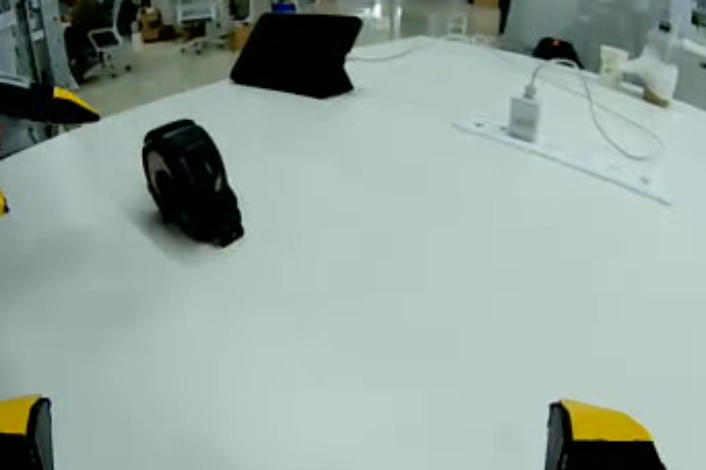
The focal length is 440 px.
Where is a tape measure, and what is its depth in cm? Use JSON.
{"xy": [195, 178], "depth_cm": 32.7}
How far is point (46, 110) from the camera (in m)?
0.285
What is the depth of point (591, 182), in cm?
39.6
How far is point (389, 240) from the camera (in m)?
0.337
